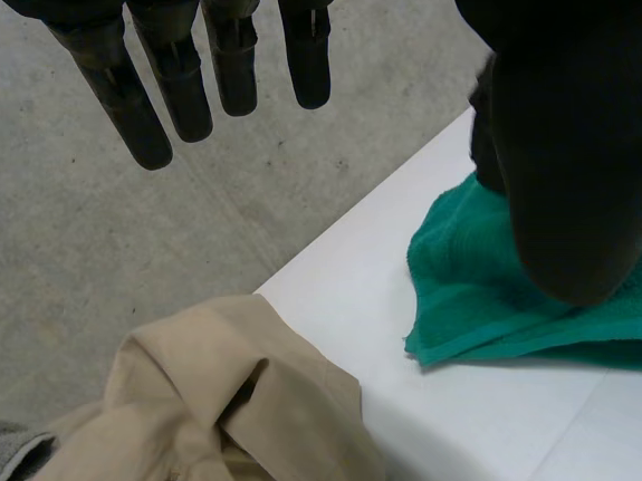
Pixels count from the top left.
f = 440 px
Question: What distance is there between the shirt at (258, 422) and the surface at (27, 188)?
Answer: That's roughly 51.4 cm.

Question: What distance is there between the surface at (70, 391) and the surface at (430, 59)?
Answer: That's roughly 83.1 cm.

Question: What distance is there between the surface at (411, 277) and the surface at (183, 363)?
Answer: That's roughly 26.7 cm.

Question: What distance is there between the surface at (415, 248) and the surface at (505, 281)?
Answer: That's roughly 11.4 cm.

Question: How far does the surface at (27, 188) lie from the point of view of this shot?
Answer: Roughly 56.6 cm.

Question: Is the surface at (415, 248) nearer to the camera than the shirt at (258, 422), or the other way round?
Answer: The shirt at (258, 422) is nearer.

